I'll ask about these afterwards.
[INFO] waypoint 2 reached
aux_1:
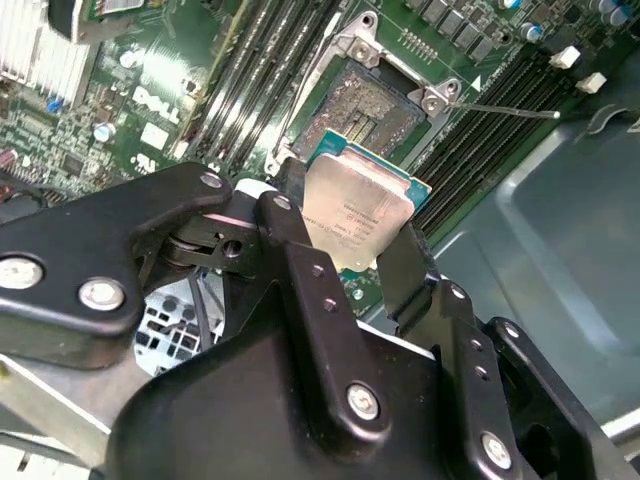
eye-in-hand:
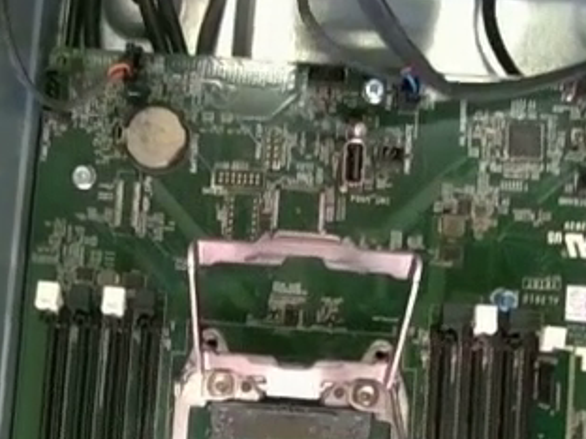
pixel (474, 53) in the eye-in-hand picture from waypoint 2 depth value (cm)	27
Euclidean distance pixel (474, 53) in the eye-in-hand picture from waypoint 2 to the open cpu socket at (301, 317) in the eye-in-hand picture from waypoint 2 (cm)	11
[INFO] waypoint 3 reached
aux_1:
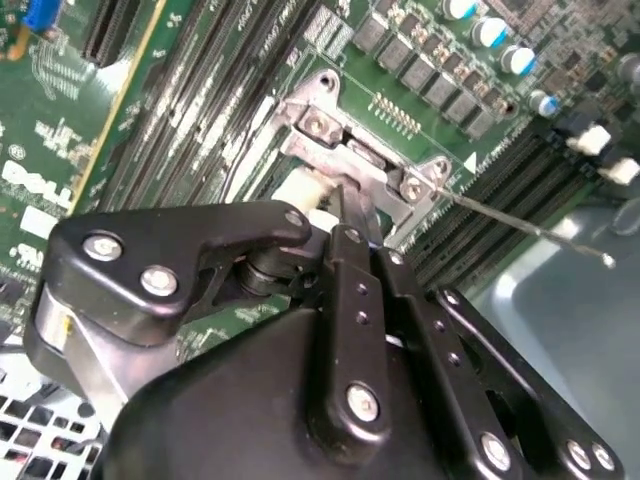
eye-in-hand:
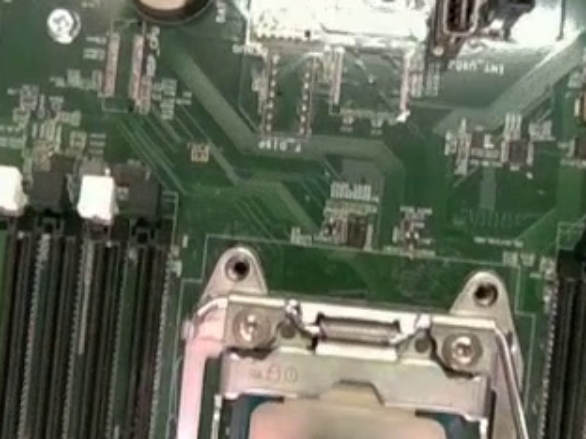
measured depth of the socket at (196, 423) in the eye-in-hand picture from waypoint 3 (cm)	17
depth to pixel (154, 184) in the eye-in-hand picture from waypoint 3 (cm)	15
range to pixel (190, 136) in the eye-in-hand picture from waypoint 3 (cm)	17
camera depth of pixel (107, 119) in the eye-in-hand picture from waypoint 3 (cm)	17
